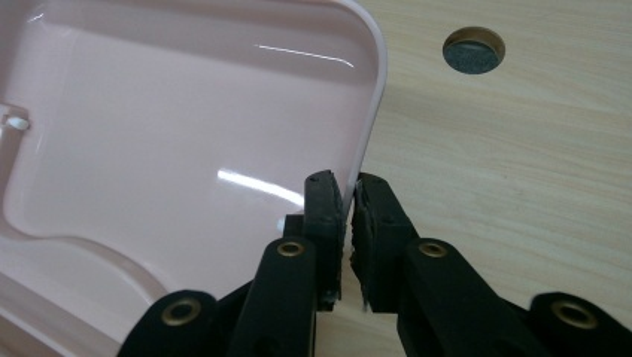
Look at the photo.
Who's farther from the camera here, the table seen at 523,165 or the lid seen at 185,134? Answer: That's the table.
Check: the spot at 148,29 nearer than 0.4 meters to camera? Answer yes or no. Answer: yes
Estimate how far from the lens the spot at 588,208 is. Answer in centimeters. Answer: Around 21.8 centimeters.
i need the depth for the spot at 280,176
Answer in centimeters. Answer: 17.3 centimeters.
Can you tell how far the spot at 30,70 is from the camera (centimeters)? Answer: The spot at 30,70 sits about 21.3 centimeters away.
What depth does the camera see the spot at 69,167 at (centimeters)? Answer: I'd estimate 20.3 centimeters.
